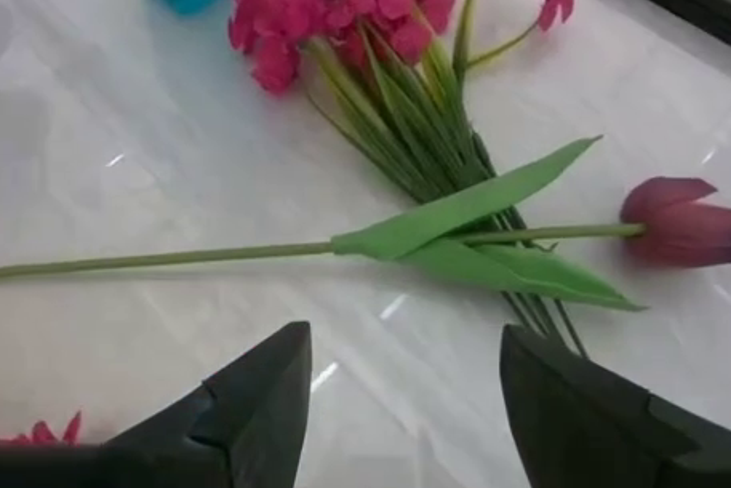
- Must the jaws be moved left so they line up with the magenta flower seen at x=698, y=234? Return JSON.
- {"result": false}
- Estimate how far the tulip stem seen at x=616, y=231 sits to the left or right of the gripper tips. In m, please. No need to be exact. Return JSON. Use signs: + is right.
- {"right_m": 0.09}
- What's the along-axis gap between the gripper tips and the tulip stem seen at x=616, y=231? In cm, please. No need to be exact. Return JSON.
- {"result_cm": 9}
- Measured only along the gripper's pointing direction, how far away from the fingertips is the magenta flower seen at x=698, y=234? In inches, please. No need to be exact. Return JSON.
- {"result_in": 3}
